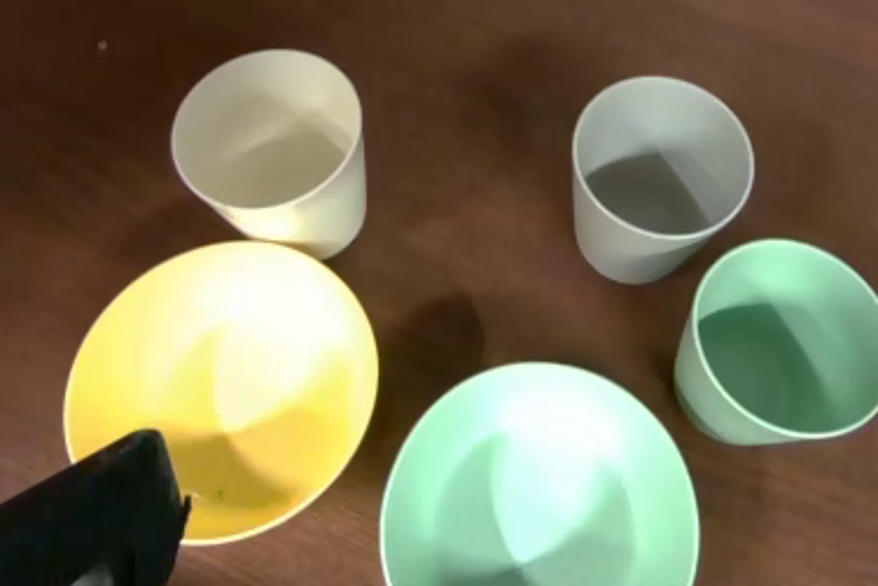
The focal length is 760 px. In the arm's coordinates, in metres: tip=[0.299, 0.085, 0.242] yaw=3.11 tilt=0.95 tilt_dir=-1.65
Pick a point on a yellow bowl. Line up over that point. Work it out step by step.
Yellow bowl: pixel (227, 363)
Going straight down, the gripper lands at: (505, 563)
Error right in the picture ≈ -0.131 m
Error up in the picture ≈ 0.082 m
Picture right, in the arm's axes = (cos(yaw), sin(yaw)) = (cos(3.11), sin(3.11)) = (-1.000, 0.032)
Picture up, in the arm's axes = (-sin(yaw), cos(yaw)) = (-0.032, -1.000)
Move = error right × picture right + error up × picture up = -0.131 × (-1.000, 0.032) + 0.082 × (-0.032, -1.000) = (0.128, -0.086) m
Goal = tip + move = (0.299, 0.085) + (0.128, -0.086) = (0.427, -0.001) m
Distance to move = √(0.128² + (-0.086)²) = 0.154 m
Already lined up (within 0.02 m)? 0.154 ≥ 0.02, so no
